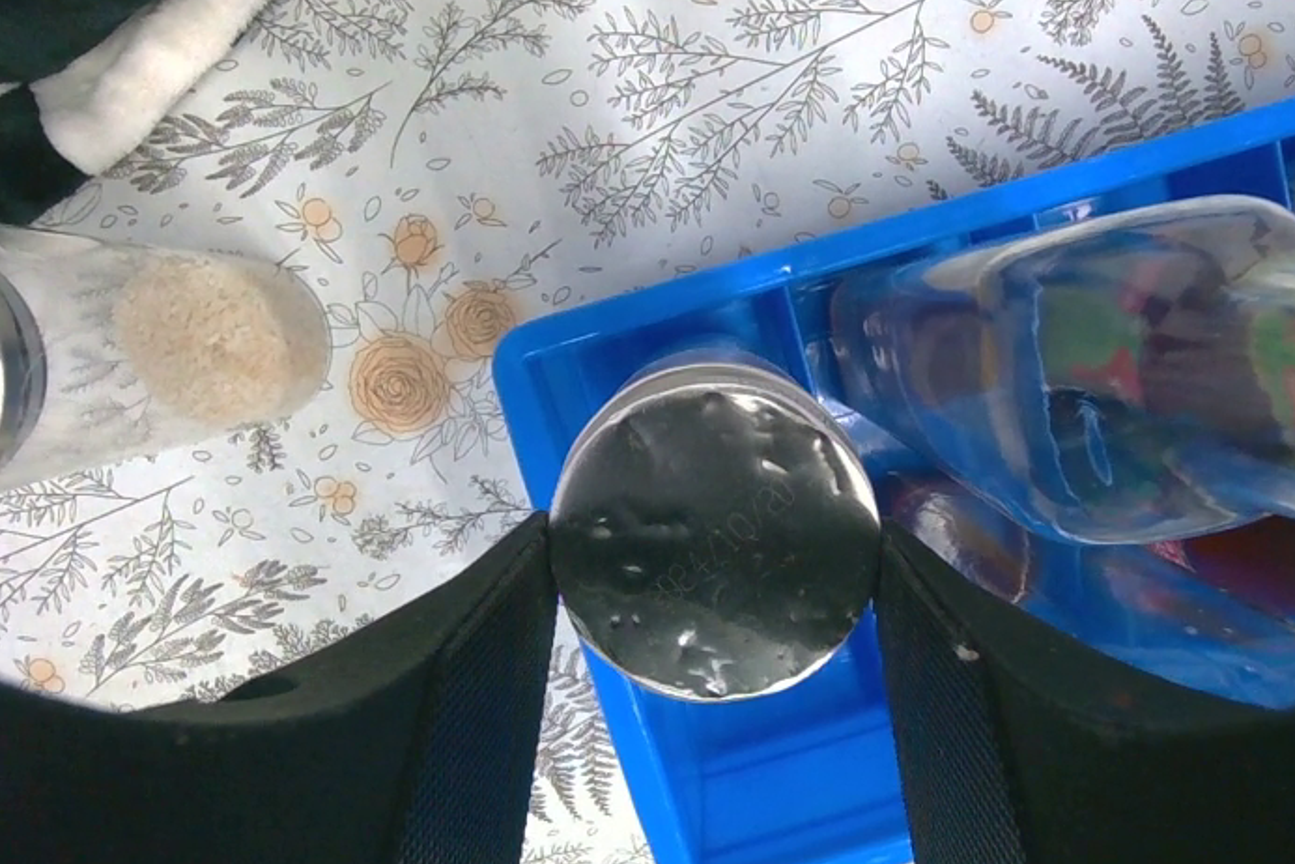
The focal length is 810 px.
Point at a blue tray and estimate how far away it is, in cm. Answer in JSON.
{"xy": [765, 777], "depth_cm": 30.7}
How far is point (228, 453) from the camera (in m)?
0.32
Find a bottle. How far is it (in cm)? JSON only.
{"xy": [1138, 365], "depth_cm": 10.8}
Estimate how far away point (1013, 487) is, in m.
0.14
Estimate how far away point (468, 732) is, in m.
0.09
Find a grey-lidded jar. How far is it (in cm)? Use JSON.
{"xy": [714, 505], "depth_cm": 12.9}
